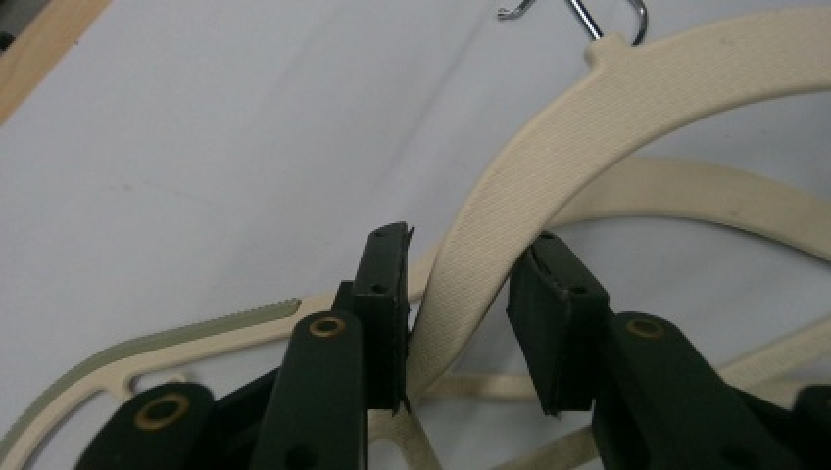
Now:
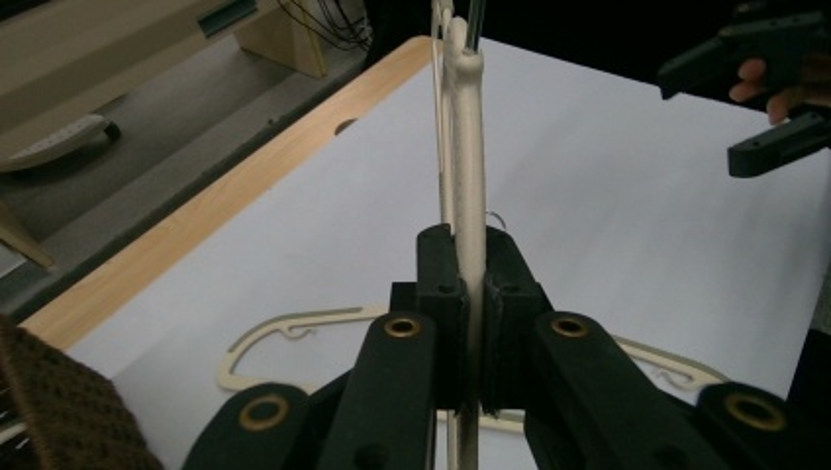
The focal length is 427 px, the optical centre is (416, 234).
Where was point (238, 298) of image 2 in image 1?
[22, 313]
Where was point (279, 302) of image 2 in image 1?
[109, 310]
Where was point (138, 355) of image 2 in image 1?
out of view
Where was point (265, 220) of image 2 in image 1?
[72, 116]
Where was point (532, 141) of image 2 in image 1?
out of view
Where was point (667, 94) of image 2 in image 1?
moved
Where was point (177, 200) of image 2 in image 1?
hidden
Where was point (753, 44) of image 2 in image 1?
out of view
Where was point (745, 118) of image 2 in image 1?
out of view
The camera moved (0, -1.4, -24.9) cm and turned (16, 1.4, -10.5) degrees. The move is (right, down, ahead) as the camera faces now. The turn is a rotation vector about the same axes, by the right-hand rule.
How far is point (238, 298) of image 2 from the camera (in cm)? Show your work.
Same point in image 1: (22, 313)
Lens distortion: small
Corrected for the turn = (22, 313) rotated by (-16, -1.4, 10.5) degrees = (-47, 364)
Parallax in x = -47 - 238 = -285 px
Pixels from centre = -47 - 416 = -463 px
Depth = (focal length × move right - pixels from centre × move ahead) / parallax = (427 × 0 - (-463) × (-24.9)) / (-285) = (0 - 11528.7) / (-285) = -11528.7 / (-285) = 40.5 cm
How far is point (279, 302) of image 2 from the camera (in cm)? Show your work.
Same point in image 1: (109, 310)
Lens distortion: small
Corrected for the turn = (109, 310) rotated by (-16, -1.4, 10.5) degrees = (48, 378)
Parallax in x = 48 - 279 = -231 px
Pixels from centre = 48 - 416 = -368 px
Depth = (focal length × move right - pixels from centre × move ahead) / parallax = (427 × 0 - (-368) × (-24.9)) / (-231) = (0 - 9163.2) / (-231) = -9163.2 / (-231) = 39.7 cm
